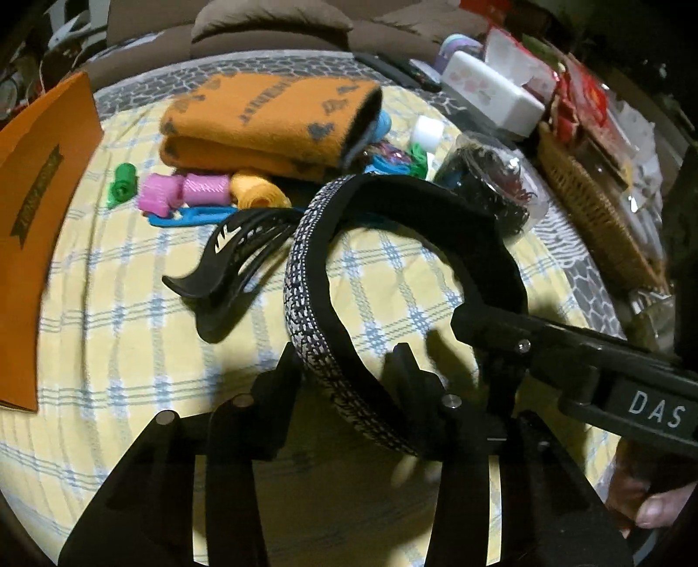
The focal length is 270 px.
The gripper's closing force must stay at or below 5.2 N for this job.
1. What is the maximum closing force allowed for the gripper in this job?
The maximum closing force allowed is 5.2 N.
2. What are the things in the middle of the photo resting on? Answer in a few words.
A yellow plaid cloth
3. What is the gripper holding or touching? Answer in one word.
Headband
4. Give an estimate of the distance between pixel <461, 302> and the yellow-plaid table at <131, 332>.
19.7 centimeters
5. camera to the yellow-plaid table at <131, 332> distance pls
10.9 centimeters
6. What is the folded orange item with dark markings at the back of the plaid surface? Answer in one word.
Cloth
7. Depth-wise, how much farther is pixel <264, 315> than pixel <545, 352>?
6.2 centimeters
